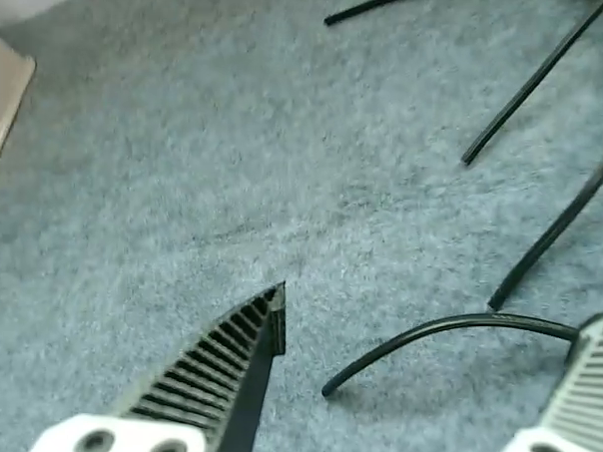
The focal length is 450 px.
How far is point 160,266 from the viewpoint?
252mm

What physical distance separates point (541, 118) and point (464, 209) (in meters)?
0.055

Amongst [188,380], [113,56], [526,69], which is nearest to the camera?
[188,380]

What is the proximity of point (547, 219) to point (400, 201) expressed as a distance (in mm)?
61

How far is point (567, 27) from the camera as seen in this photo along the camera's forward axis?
222 mm

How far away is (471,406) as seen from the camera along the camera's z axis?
172 millimetres

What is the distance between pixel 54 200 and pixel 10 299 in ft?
0.231

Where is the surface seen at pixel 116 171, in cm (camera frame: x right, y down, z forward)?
(-12.2, -3.6, 30.0)

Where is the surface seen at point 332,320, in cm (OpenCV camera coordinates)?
(1.4, 4.2, 20.2)

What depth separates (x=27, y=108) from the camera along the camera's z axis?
368mm

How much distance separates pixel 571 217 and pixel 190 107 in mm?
228

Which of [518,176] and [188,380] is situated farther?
[518,176]

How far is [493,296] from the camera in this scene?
0.182 m

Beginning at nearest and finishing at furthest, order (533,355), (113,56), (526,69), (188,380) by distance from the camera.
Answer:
(188,380)
(533,355)
(526,69)
(113,56)

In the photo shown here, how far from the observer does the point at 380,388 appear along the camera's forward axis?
18.5 centimetres

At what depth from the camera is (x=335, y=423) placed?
18.6cm

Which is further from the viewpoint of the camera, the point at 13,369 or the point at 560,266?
the point at 13,369

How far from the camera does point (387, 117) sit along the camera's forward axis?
237mm

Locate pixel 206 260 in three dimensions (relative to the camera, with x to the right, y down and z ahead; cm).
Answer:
(-5.1, 1.9, 24.2)

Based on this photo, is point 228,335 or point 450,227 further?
point 450,227

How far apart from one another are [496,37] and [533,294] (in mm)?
136

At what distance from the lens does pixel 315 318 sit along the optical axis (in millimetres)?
206
